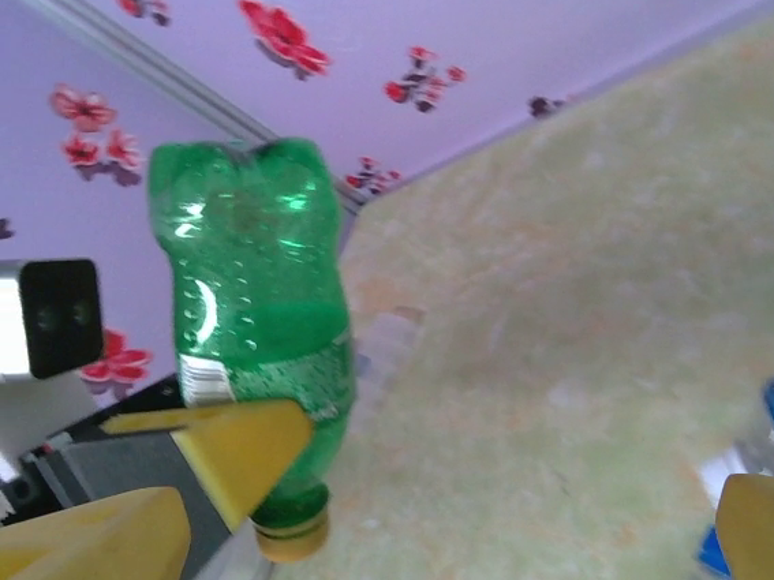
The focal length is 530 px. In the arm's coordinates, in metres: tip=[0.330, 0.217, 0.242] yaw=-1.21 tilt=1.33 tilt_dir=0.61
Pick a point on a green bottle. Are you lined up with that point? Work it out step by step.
Green bottle: pixel (253, 285)
Where the gripper would land, going straight down: below the image
Error right in the image: about -0.059 m
Error up in the image: about 0.082 m
Image right, in the arm's axes = (cos(yaw), sin(yaw)) = (cos(-1.21), sin(-1.21)) = (0.353, -0.936)
Image up, in the arm's axes = (-sin(yaw), cos(yaw)) = (0.936, 0.353)
Move = error right * image right + error up * image up = -0.059 * (0.353, -0.936) + 0.082 * (0.936, 0.353) = (0.056, 0.084) m
Goal = tip + move = (0.330, 0.217) + (0.056, 0.084) = (0.386, 0.301) m
Distance to move = sqrt(0.056^2 + 0.084^2) = 0.101 m
Lined up (within 0.02 m)? 0.101 >= 0.02, so no
